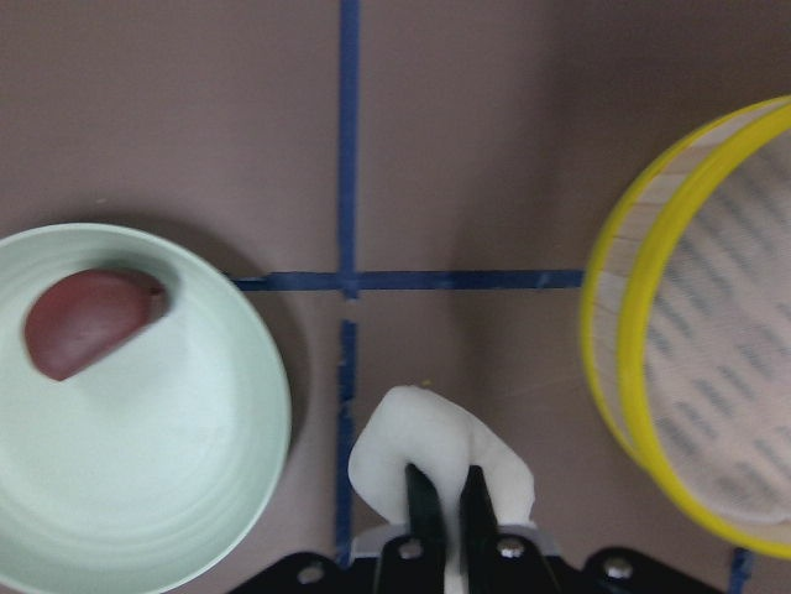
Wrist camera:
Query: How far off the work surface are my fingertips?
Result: 0.161 m
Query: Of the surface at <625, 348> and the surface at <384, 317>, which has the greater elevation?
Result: The surface at <625, 348>
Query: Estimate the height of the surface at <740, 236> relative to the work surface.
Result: 0.030 m
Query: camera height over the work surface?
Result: 0.309 m
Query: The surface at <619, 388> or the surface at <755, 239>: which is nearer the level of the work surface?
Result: The surface at <755, 239>
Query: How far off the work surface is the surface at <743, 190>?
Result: 0.031 m
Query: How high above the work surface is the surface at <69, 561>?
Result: 0.017 m
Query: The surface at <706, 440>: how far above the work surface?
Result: 0.032 m
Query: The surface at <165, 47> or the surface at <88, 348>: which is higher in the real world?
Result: The surface at <88, 348>
